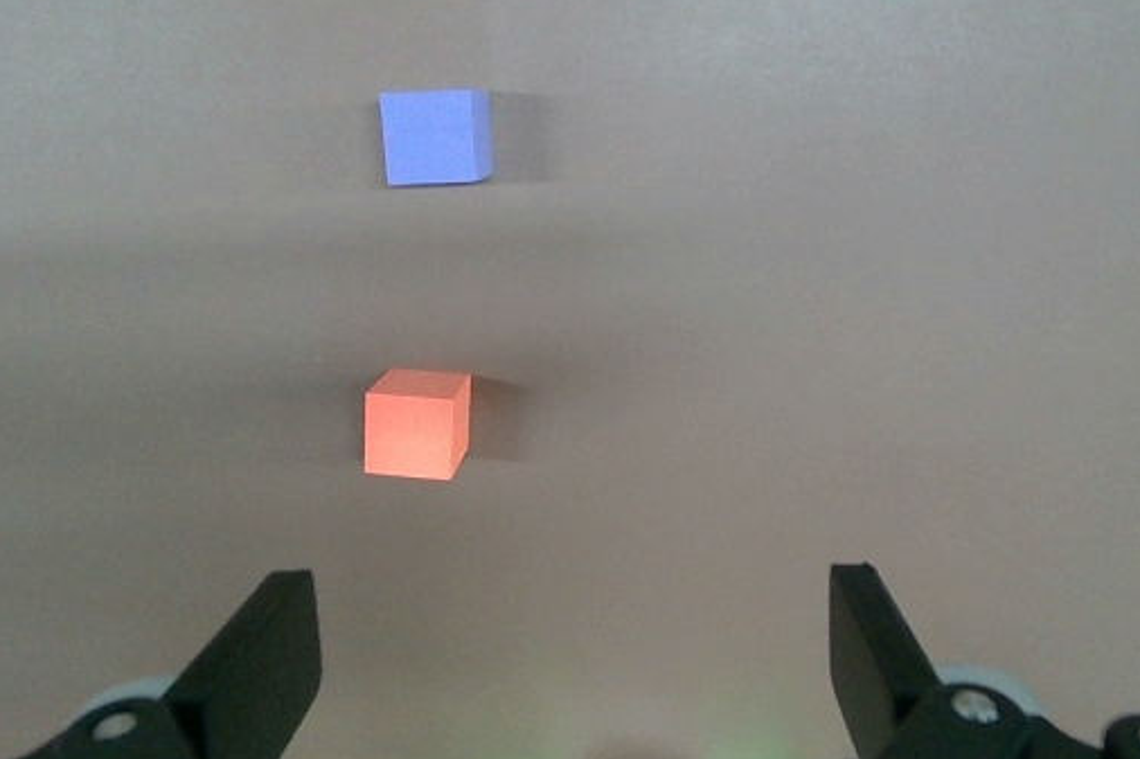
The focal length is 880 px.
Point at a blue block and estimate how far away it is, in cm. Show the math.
Position in the image: (433, 131)
Edge pixels: (384, 139), (490, 135)
Apparent size = sqrt((490 - 384)**2 + (139 - 135)**2) = 106 px
Real size ~ 6.9 cm
Distance from the camera = focal length * real size / apparent size = 880 * 6.9 / 106 = 57.3 cm
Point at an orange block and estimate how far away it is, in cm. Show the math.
Position in the image: (417, 408)
Edge pixels: (414, 475), (419, 372)
Apparent size = sqrt((419 - 414)**2 + (475 - 372)**2) = 103 px
Real size ~ 7.5 cm
Distance from the camera = focal length * real size / apparent size = 880 * 7.5 / 103 = 64.1 cm
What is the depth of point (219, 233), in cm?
64.4
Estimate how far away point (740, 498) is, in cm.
67.1
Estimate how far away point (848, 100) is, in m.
0.609
